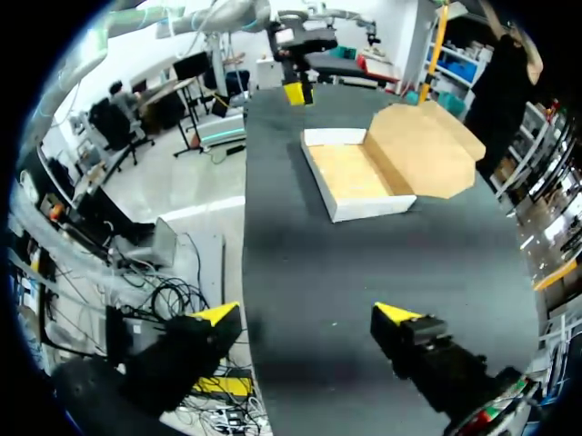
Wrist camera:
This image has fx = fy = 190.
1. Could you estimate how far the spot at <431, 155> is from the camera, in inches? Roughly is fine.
The spot at <431, 155> is at a depth of 10 inches.
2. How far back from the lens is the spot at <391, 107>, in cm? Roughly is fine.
The z-distance from the camera to the spot at <391, 107> is 33 centimetres.
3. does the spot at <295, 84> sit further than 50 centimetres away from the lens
No.
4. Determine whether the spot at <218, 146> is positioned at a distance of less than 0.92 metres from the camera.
No.
